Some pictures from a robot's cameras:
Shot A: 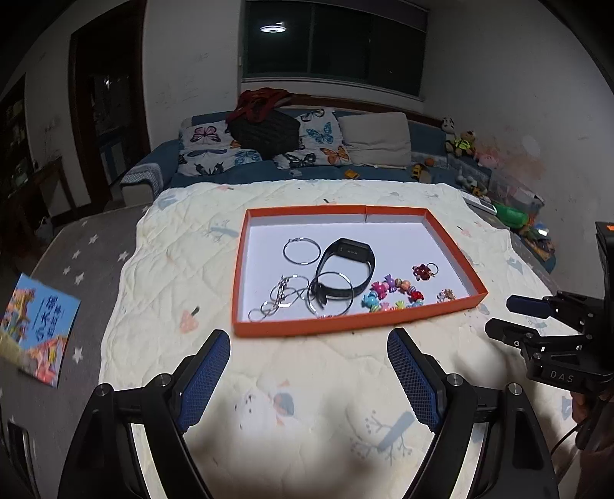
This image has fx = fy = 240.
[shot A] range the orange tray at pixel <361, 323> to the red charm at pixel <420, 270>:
12.7 cm.
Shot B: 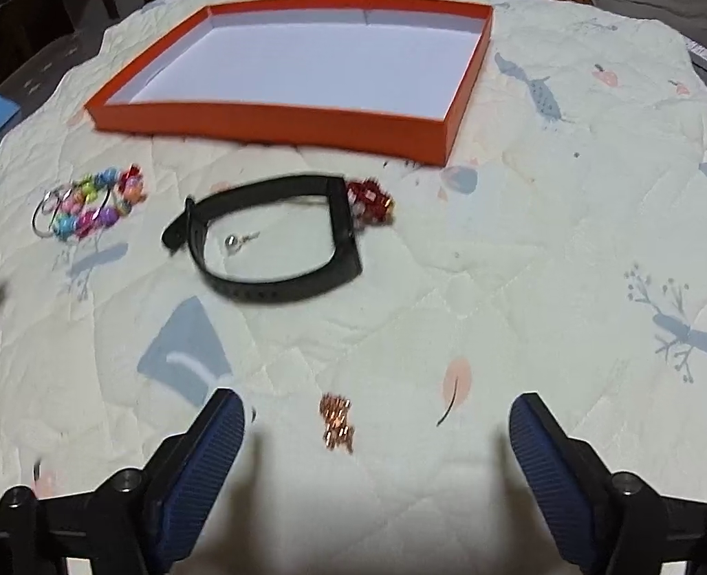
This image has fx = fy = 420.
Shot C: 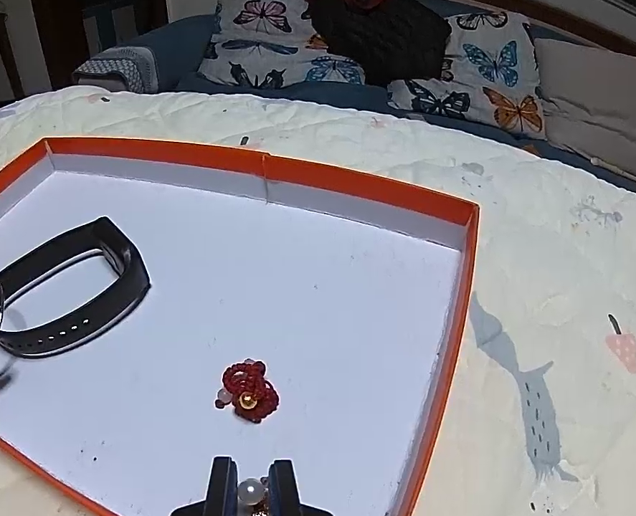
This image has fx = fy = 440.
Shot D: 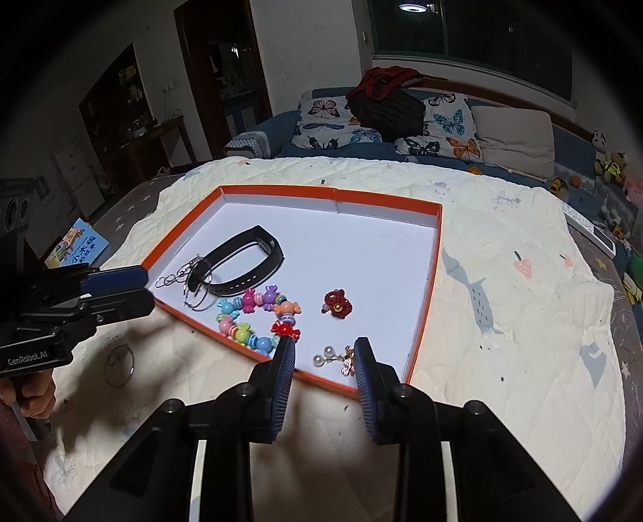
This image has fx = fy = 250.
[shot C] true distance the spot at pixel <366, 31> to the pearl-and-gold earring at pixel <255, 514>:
153.1 cm.
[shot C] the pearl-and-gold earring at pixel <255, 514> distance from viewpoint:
11.9 cm.
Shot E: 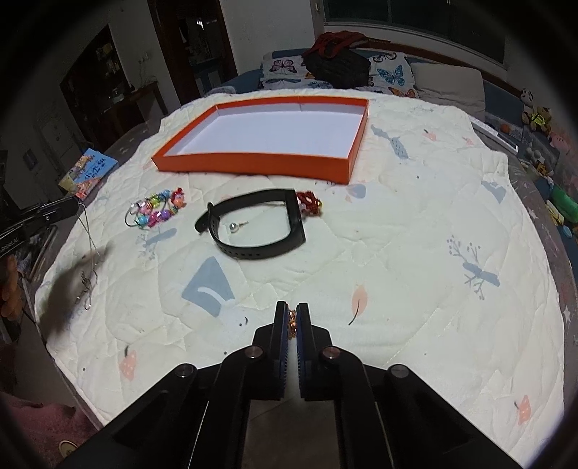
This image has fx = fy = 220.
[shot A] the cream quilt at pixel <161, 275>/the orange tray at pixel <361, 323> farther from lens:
The cream quilt.
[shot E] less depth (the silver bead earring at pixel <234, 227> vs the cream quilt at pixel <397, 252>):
The cream quilt.
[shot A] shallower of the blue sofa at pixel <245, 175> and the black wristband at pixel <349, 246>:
The black wristband.
